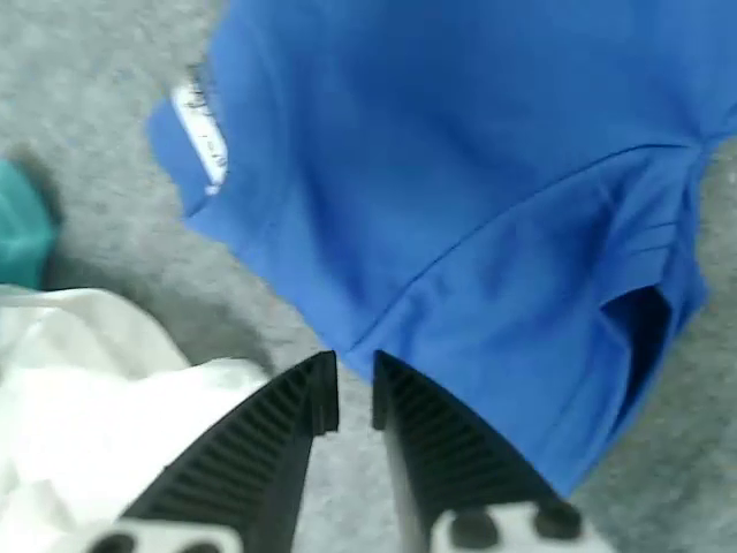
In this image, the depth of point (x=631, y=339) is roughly 18.3 cm.
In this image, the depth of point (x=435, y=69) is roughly 18.7 cm.
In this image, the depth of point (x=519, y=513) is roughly 7.8 cm.
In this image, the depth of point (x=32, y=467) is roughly 20.3 cm.
